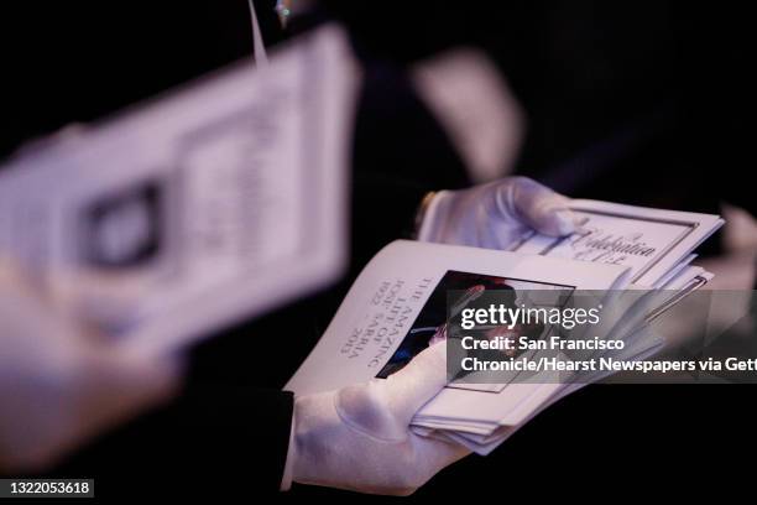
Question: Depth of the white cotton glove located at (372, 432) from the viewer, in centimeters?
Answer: Roughly 87.3 cm

